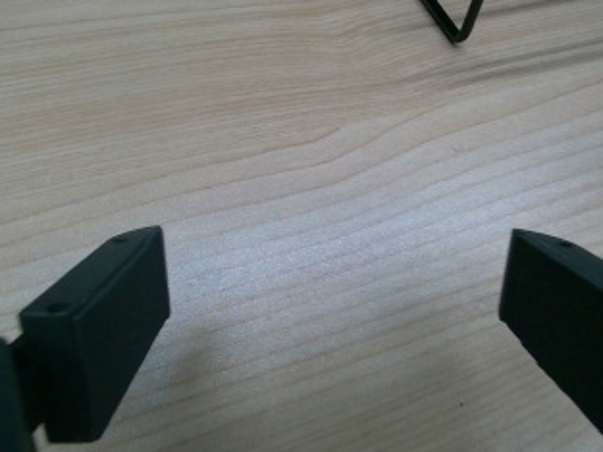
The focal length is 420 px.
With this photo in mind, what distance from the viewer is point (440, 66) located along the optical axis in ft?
0.54

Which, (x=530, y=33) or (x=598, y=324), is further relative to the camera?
(x=530, y=33)

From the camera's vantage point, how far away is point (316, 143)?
14.5 cm

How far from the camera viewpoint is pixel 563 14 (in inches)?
7.24

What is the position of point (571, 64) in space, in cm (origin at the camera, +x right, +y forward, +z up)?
(10.8, 16.9, 6.5)

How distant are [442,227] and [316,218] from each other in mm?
39

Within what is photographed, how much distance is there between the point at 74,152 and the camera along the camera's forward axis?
0.455 feet

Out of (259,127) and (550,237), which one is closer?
(550,237)

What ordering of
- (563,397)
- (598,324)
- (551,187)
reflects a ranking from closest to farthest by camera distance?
1. (598,324)
2. (563,397)
3. (551,187)

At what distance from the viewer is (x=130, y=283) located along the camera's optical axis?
76 mm

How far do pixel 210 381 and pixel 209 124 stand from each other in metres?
0.09

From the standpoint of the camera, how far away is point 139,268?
79 millimetres

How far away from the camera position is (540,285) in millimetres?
82

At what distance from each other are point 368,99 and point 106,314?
0.397 feet

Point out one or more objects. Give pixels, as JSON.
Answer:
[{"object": "wire rack", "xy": [459, 35]}]

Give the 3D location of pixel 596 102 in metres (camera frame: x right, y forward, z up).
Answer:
(0.111, 0.159, 0.047)

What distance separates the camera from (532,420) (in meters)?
0.10

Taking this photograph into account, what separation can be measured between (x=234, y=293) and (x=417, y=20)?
141mm
